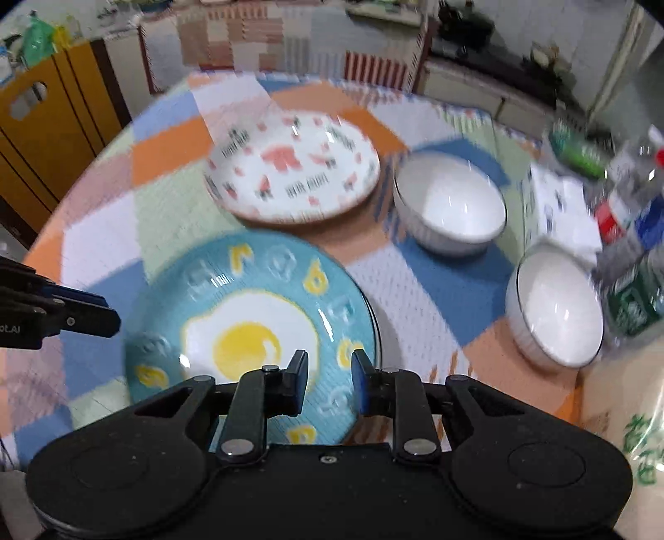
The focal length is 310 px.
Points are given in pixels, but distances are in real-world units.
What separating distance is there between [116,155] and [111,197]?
0.107m

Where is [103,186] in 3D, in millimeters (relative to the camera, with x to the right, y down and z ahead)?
(-322, -146, 343)

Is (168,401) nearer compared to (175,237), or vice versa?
(168,401)

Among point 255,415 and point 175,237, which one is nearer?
point 255,415

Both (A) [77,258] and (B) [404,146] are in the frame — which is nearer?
(A) [77,258]

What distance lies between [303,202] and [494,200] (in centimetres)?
20.2

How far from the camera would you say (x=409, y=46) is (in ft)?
2.848

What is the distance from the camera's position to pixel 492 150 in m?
0.406

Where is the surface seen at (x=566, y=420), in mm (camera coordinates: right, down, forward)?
(243, 134, 221)

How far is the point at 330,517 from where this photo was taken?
0.040 meters

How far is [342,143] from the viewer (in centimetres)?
36.2

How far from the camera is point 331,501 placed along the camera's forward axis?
0.044 meters

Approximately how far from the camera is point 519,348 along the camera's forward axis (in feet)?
0.849

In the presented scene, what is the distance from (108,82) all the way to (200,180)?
45.4 cm

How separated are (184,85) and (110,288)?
0.468m

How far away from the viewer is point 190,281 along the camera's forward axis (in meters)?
0.250

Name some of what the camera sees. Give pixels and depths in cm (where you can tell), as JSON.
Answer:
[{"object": "white tissue pack", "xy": [560, 208], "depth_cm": 28.5}, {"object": "blue egg plate", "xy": [249, 328], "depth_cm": 24.6}, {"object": "white rabbit plate", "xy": [293, 166], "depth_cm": 34.9}, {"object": "yellow cabinet", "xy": [46, 125]}]

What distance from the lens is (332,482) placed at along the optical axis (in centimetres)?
4.9
